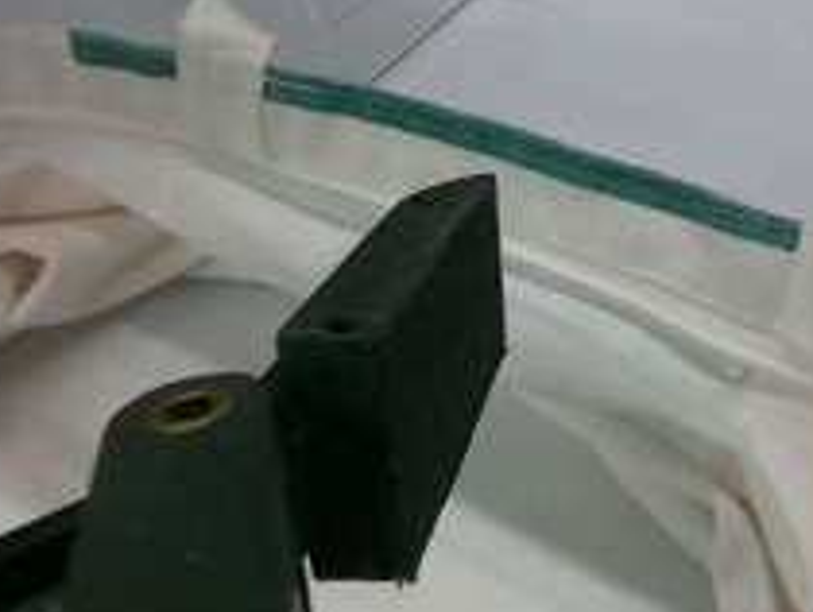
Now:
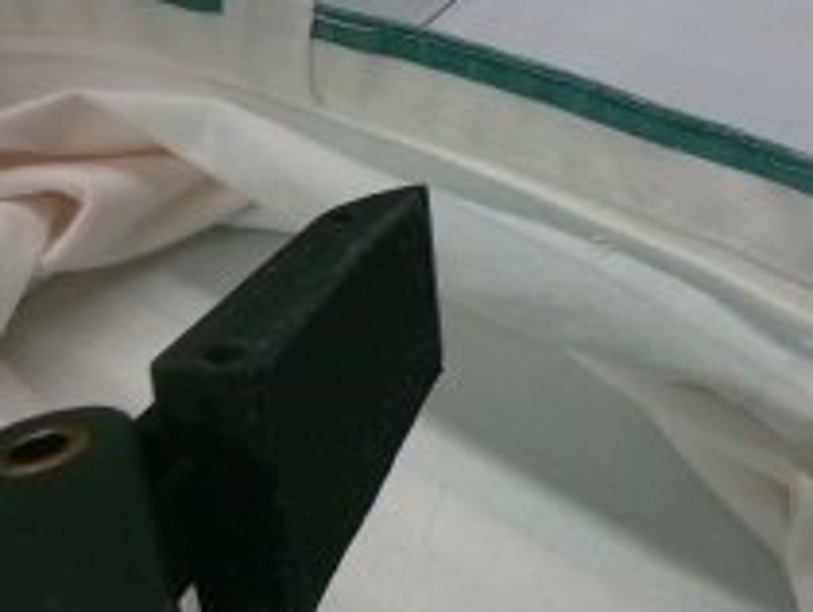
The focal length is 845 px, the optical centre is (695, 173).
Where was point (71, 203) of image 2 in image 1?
[35, 262]
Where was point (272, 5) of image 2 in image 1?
[226, 69]
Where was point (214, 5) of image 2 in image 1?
[170, 71]
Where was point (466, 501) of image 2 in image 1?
hidden
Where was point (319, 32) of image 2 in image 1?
[270, 94]
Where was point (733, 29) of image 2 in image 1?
[678, 68]
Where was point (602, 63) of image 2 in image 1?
[552, 106]
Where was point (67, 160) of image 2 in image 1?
[31, 222]
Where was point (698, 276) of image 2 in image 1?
[629, 312]
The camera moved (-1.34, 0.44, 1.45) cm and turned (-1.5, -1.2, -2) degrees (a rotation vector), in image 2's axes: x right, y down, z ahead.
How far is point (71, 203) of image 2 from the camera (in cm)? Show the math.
In image 1: (35, 262)
Lens distortion: too large to triangulate
Depth ≈ 22.4 cm
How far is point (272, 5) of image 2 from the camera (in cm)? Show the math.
In image 1: (226, 69)
Lens distortion: small
Without the rotation = (226, 69) rotated by (1.5, 1.2, 2) degrees = (251, 32)
Disparity in y = 32 - 5 = 27 px
Pixels from centre = 32 - 173 = -141 px
Depth = (focal length × move down - pixels from centre × move ahead) / disparity = (845 × 0.44 - (-141) × 1.45) / 27 = (371.8 - (-204.45)) / 27 = 576.25 / 27 = 21.3 cm
